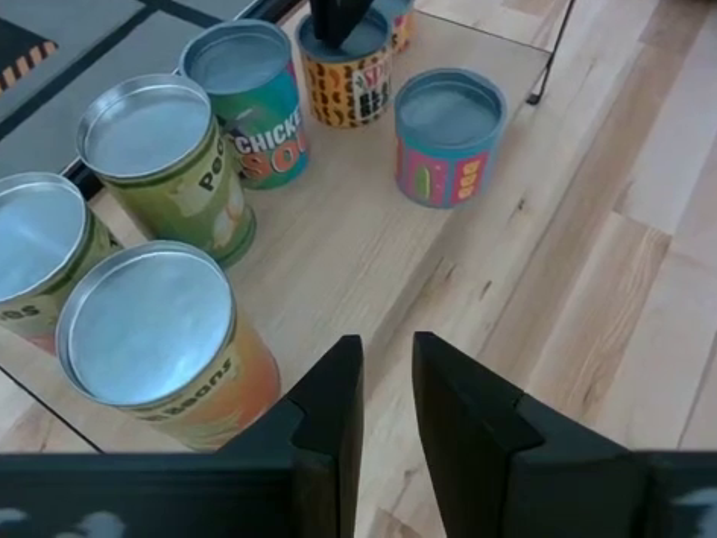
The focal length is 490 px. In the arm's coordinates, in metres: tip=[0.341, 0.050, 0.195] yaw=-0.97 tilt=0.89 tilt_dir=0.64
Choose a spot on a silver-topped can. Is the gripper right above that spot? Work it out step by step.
Silver-topped can: at (23, 239)
Going straight down, the gripper lands at: (375, 485)
Gap right in the image: about -0.154 m
Gap up in the image: about 0.084 m
Image right, in the arm's axes = (cos(yaw), sin(yaw)) = (cos(-0.97), sin(-0.97)) = (0.565, -0.825)
Image up, in the arm's axes = (-sin(yaw), cos(yaw)) = (0.825, 0.565)
Move = gap right * image right + gap up * image up = -0.154 * (0.565, -0.825) + 0.084 * (0.825, 0.565) = (-0.018, 0.175) m
New position = tip + move = (0.341, 0.050) + (-0.018, 0.175) = (0.323, 0.225) m
Length of the move = sqrt((-0.018)^2 + 0.175^2) = 0.176 m
Lined up (within 0.02 m)? 0.176 >= 0.02, so no
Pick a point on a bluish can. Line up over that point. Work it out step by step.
Bluish can: at (451, 110)
Going straight down, the gripper lands at: (375, 485)
Gap right in the image: about 0.052 m
Gap up in the image: about 0.190 m
Image right, in the arm's axes = (cos(yaw), sin(yaw)) = (cos(-0.97), sin(-0.97)) = (0.565, -0.825)
Image up, in the arm's axes = (-sin(yaw), cos(yaw)) = (0.825, 0.565)
Move = gap right * image right + gap up * image up = 0.052 * (0.565, -0.825) + 0.190 * (0.825, 0.565) = (0.186, 0.064) m
New position = tip + move = (0.341, 0.050) + (0.186, 0.064) = (0.527, 0.114) m
Length of the move = sqrt(0.186^2 + 0.064^2) = 0.197 m
Lined up to begin with (within 0.02 m)? 0.197 >= 0.02, so no
